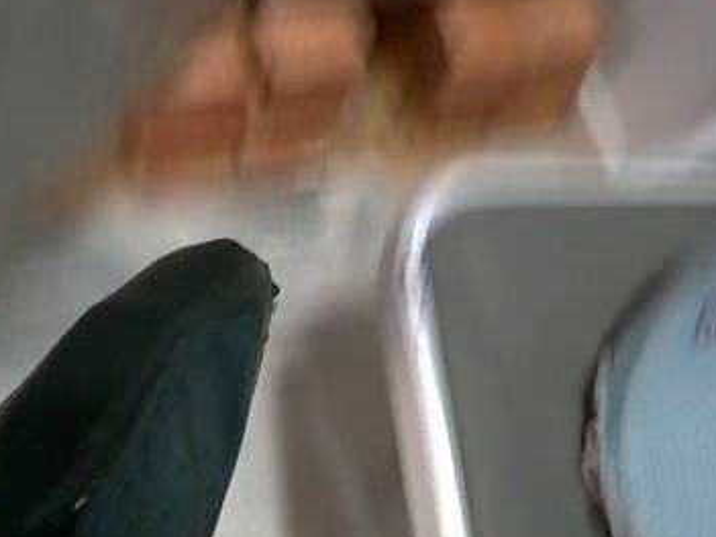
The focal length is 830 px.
1. Estimate depth: the surface at (284, 52). Give it in centimeters.
74.3 centimeters
2. please estimate depth for the surface at (586, 440)
Give it in centimeters.
43.4 centimeters
3. I'd like the distance from the camera to the surface at (706, 264). Give it in centimeters.
40.9 centimeters
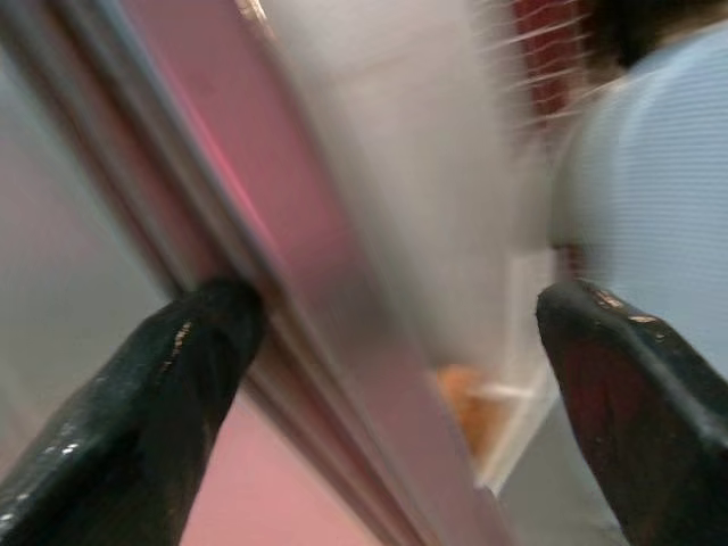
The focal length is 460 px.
4. Estimate depth: the surface at (250, 303). Give it in centimeters.
9.4 centimeters
5. please estimate depth for the surface at (644, 221)
Give it in centimeters.
39.0 centimeters
6. I'd like the distance from the camera to the surface at (390, 431). Give it in centimeters.
12.5 centimeters
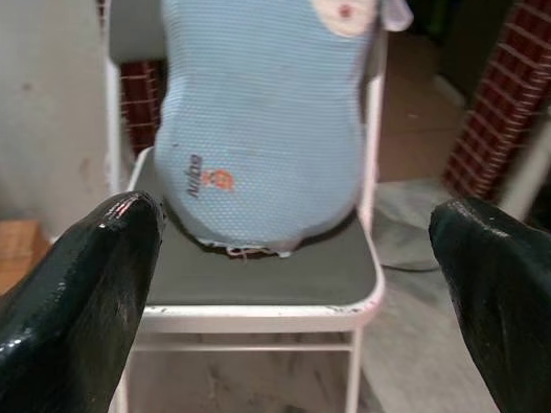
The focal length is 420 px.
7. Estimate depth: the surface at (70, 305). Give it in centimeters.
6.0 centimeters
8. please estimate depth for the surface at (278, 130)
Give it in centimeters.
57.7 centimeters
9. I'd like the distance from the camera to the surface at (16, 177). Give it in centimeters.
86.3 centimeters
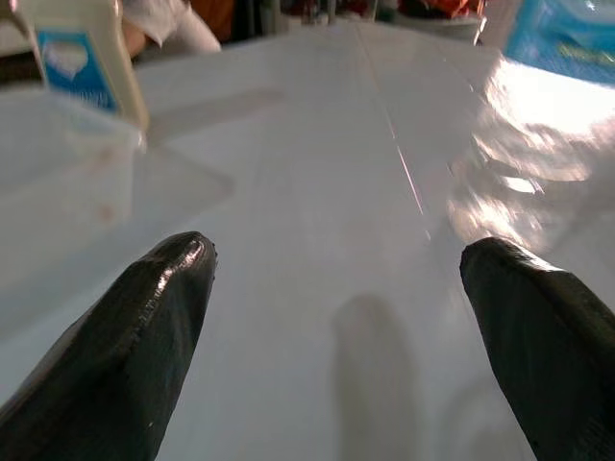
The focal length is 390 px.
10. Estimate depth: the surface at (138, 96). Give it in centimeters.
29.0 centimeters
11. please estimate depth for the surface at (325, 439)
Give it in centimeters.
12.6 centimeters
12. I'd like the distance from the camera to the surface at (154, 317). Give it in centimeters.
6.7 centimeters
